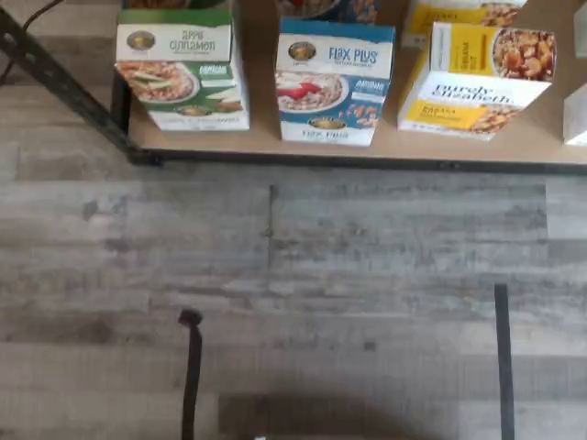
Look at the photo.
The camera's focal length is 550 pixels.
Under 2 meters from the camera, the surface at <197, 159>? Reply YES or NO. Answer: YES.
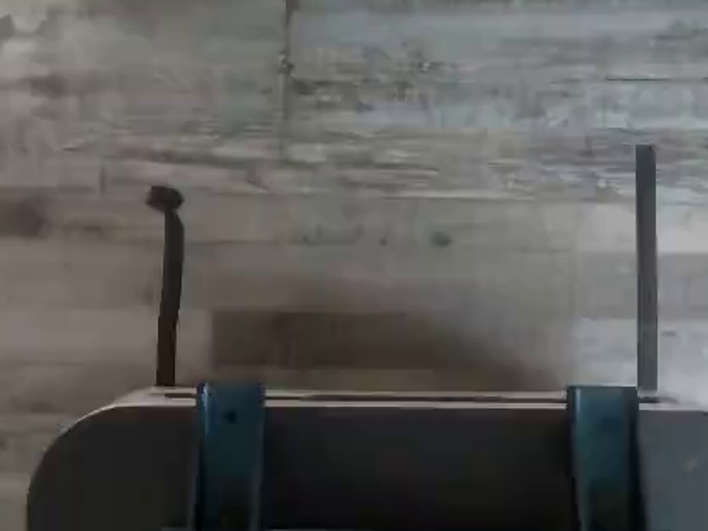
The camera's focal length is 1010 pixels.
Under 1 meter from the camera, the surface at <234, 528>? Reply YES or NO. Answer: YES.
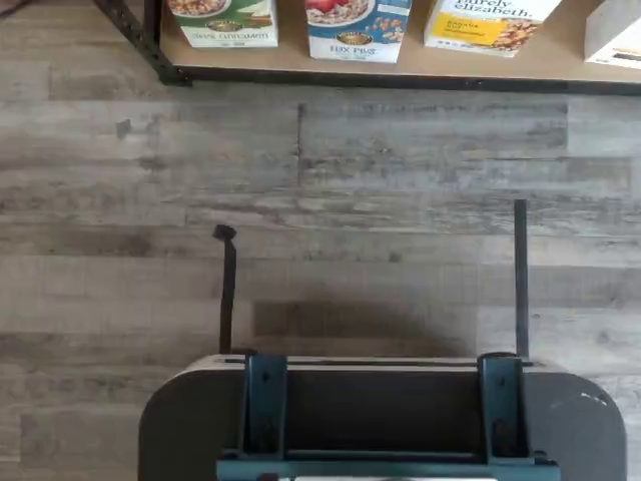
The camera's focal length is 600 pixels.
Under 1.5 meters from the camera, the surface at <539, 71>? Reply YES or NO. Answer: YES.
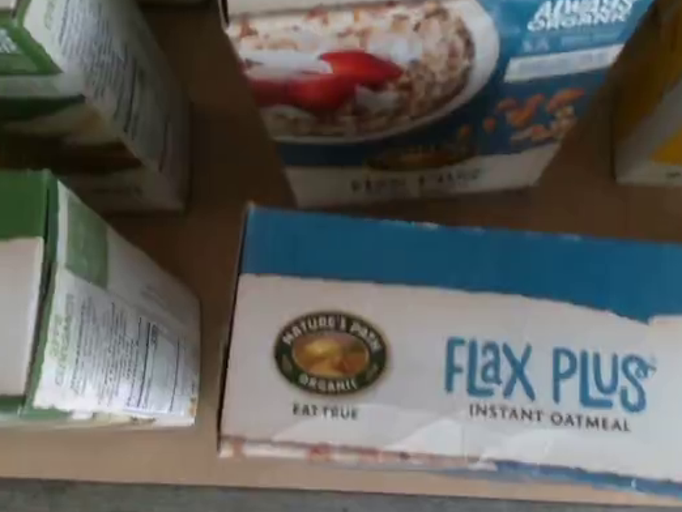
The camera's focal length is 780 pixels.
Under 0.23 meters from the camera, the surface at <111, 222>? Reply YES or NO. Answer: NO.
